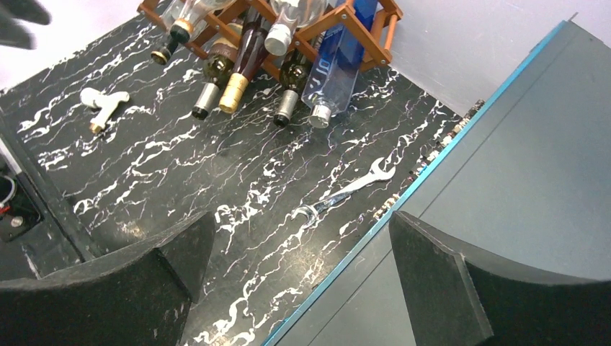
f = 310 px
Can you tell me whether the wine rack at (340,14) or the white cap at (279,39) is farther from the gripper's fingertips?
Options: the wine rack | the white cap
the wine rack
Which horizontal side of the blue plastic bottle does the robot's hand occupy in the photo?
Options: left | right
left
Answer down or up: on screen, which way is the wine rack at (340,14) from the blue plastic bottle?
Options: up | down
up
